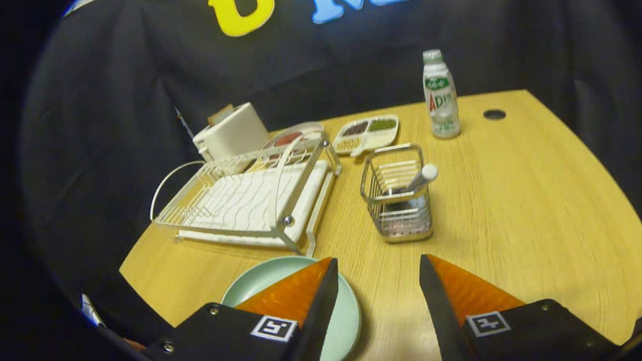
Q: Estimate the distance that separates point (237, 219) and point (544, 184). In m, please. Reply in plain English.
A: Point (237, 219) and point (544, 184) are 0.544 meters apart.
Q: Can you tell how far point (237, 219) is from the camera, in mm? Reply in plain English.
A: Relative to the camera, point (237, 219) sits at a depth of 479 millimeters.
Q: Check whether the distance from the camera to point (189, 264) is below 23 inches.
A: yep
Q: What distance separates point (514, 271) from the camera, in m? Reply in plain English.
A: In camera coordinates, point (514, 271) has a depth of 0.181 meters.
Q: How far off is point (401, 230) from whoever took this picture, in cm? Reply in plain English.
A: The distance from the camera to point (401, 230) is 28.0 centimeters.
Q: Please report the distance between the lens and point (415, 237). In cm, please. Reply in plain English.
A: The camera is separated from point (415, 237) by 27.6 centimeters.
